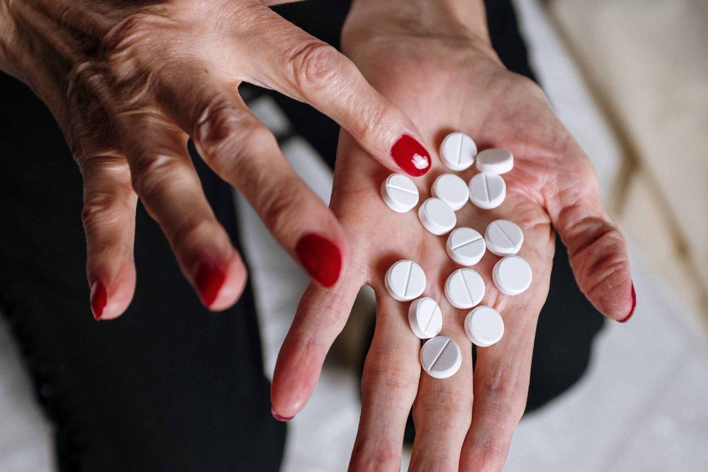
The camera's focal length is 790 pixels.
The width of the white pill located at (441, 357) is 1.3 cm.
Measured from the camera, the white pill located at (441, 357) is 23.6 cm away.
